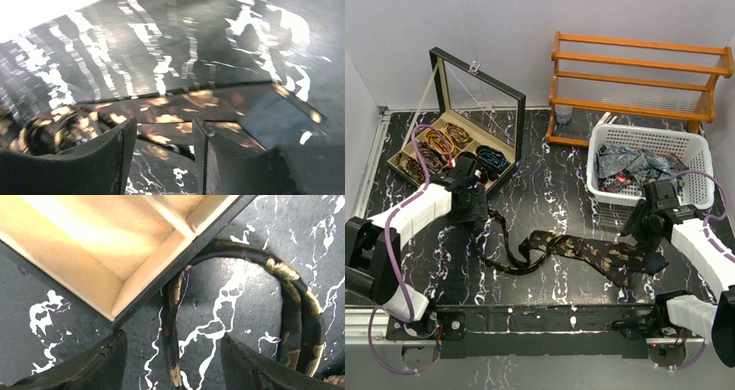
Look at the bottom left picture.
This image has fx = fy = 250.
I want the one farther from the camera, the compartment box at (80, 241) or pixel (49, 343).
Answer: Pixel (49, 343)
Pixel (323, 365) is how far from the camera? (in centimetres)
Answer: Around 20.6 cm
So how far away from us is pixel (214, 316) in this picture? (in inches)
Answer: Around 7.2 in
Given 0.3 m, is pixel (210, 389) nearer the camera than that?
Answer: Yes
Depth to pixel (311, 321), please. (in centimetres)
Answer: Around 17.3 cm
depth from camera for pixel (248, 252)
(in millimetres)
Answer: Around 154 mm
